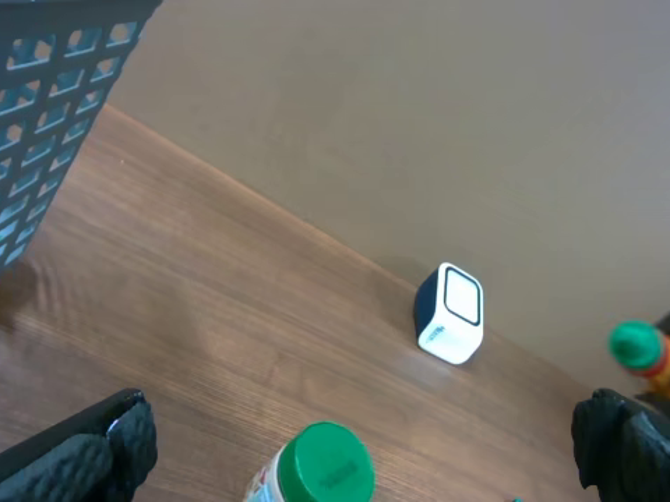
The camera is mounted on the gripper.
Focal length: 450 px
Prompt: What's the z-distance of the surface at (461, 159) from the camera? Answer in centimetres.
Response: ~64.0 cm

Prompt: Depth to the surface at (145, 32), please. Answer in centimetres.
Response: ~59.6 cm

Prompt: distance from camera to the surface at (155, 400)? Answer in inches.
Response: ~14.6 in

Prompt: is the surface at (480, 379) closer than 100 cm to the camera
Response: Yep

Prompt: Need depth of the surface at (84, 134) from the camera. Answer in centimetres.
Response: ~30.4 cm

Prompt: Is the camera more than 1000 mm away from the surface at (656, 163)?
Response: Nope

